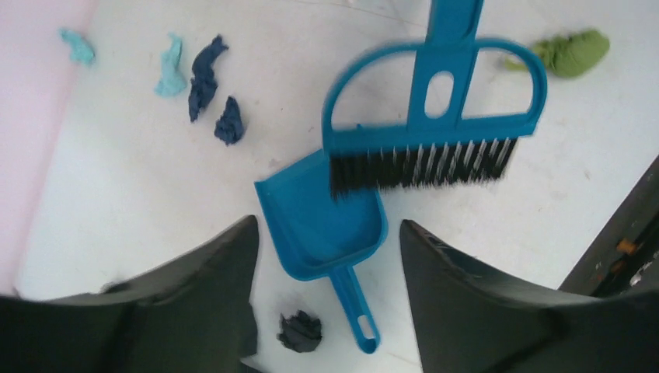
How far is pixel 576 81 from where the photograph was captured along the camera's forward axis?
231mm

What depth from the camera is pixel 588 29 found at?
227 mm

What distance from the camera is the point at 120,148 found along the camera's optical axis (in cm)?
48.3

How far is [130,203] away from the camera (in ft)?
1.54

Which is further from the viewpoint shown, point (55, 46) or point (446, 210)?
point (55, 46)

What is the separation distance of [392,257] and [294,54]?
22.4cm

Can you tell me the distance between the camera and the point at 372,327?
287 mm

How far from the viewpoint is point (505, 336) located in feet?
0.19

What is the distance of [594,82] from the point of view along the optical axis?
0.743 feet

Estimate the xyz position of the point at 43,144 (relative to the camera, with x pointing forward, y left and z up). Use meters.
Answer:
(0.565, 0.492, 0.073)

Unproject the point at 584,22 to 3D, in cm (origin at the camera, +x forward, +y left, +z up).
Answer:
(22.9, -17.5, 11.5)

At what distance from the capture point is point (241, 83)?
14.75 inches

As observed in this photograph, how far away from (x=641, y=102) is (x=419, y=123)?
172 millimetres

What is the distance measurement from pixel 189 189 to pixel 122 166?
0.479 ft

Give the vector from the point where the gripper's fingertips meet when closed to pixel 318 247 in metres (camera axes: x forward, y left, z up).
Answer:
(0.176, 0.011, -0.041)

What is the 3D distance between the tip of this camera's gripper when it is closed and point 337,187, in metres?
0.03

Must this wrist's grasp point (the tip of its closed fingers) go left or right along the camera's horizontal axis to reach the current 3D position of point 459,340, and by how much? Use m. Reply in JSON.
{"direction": "right", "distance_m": 0.032}

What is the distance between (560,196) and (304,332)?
0.24 meters

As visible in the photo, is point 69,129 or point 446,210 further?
point 69,129

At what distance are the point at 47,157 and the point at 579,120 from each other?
0.75 meters

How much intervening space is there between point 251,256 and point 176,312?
0.06 m

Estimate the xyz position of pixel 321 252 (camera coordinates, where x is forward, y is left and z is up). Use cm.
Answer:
(32.5, 1.0, -6.3)

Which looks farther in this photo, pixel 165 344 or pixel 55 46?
pixel 55 46

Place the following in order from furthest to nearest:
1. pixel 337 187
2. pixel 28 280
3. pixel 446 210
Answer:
pixel 28 280
pixel 446 210
pixel 337 187

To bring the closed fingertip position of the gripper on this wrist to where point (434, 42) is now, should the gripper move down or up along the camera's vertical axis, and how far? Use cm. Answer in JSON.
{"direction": "up", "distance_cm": 7.7}

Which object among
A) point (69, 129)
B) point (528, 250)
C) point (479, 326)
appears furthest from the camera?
point (69, 129)

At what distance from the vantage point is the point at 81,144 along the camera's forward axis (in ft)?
1.75
